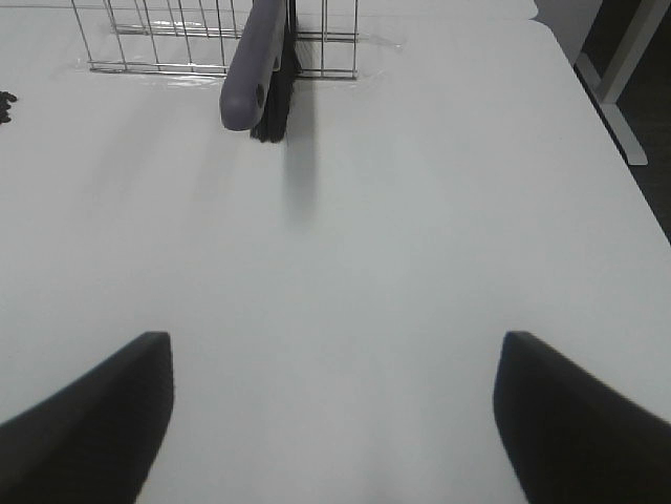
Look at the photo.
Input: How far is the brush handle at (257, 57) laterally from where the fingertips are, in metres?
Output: 0.051 m to the left to line up with the brush handle at (257, 57).
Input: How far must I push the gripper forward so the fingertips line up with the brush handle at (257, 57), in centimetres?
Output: Around 30.4 cm to go.
